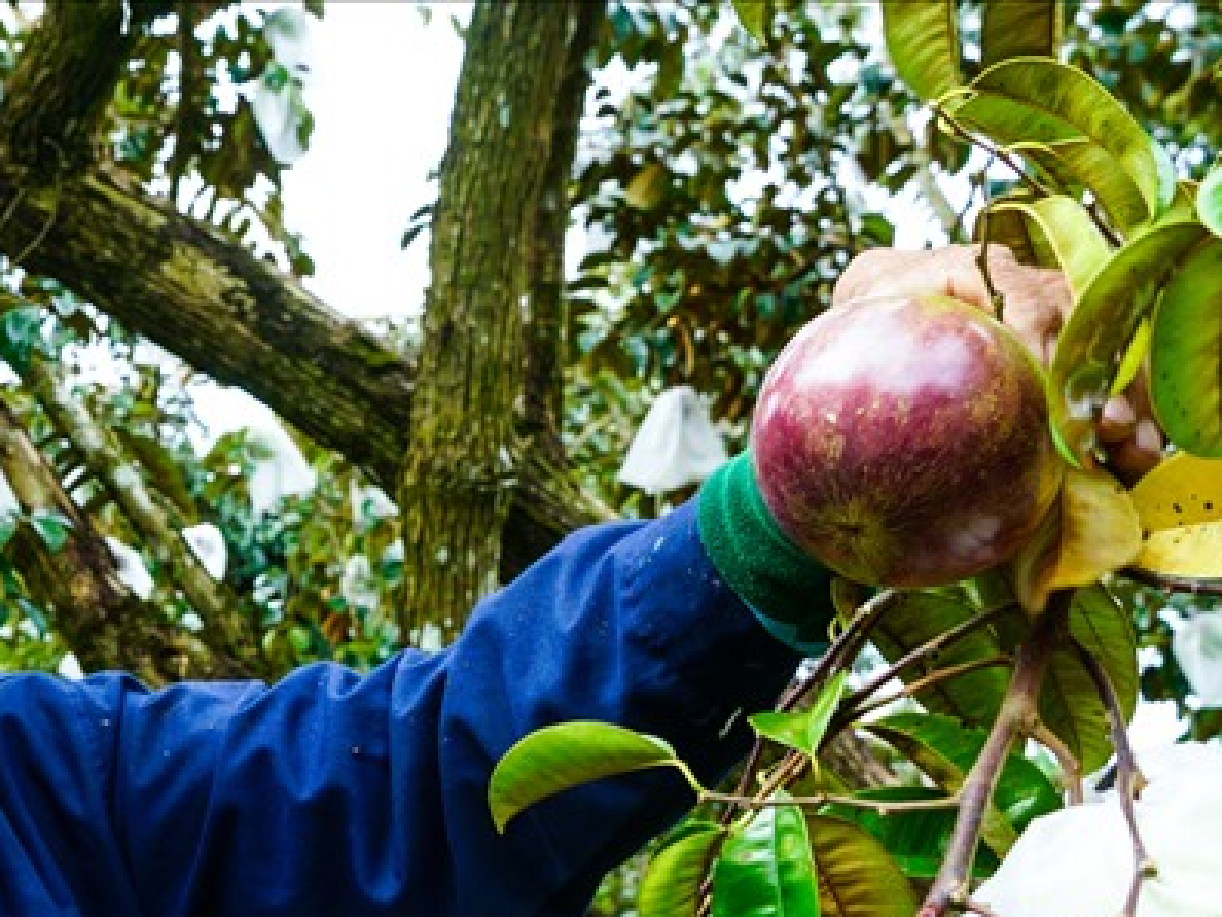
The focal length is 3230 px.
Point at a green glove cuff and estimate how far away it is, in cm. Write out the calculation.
Location: (763, 560)
Edge pixels: (714, 470), (819, 649)
Apparent span = √((819 − 714)² + (649 − 470)²) = 208 px
Actual span ≈ 7.8 cm
Distance from the camera = focal length × actual span ÷ apparent span = 3230 × 7.8 ÷ 208 = 121.1 cm
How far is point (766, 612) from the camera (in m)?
1.214
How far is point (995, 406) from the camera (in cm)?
100.6
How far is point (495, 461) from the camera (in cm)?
185.1
